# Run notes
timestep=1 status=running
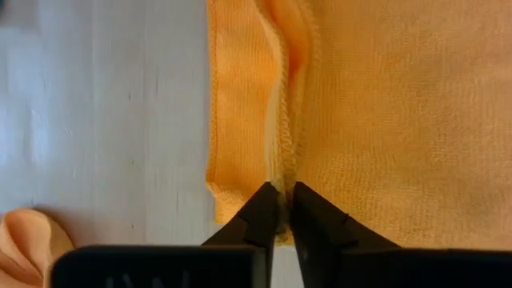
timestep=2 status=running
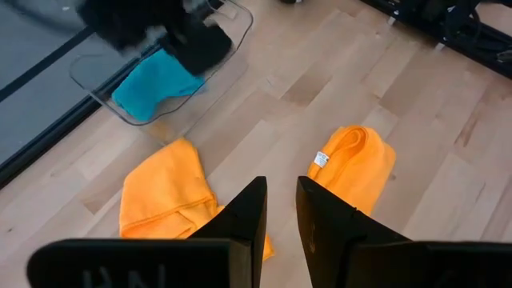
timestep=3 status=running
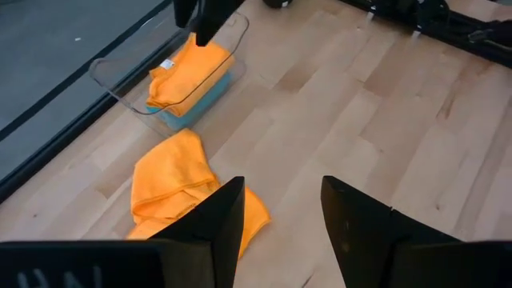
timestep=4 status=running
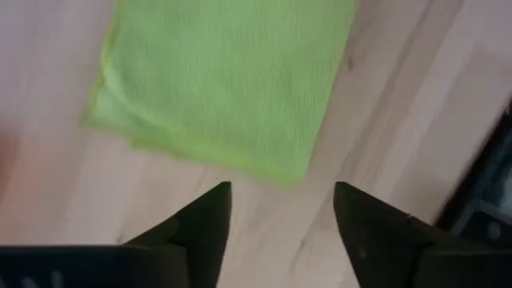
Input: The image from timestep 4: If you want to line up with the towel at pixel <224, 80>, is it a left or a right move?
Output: left
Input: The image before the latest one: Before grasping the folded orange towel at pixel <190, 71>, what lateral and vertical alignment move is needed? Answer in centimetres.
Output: 13.6 centimeters to the left, 2.4 centimeters up
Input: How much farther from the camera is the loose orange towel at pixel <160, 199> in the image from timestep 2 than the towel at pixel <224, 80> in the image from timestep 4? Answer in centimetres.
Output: 18.3 centimeters
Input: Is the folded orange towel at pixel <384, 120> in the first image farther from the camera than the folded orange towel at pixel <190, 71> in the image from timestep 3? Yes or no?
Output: no
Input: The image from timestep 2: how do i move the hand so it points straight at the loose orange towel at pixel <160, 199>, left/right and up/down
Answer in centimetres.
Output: 15.3 centimeters to the left, 14.4 centimeters down
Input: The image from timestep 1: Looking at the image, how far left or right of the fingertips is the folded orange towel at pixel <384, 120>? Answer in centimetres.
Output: 5.3 centimeters to the right
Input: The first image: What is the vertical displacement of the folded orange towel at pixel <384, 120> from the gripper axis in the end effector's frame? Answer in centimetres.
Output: 2.4 centimeters up
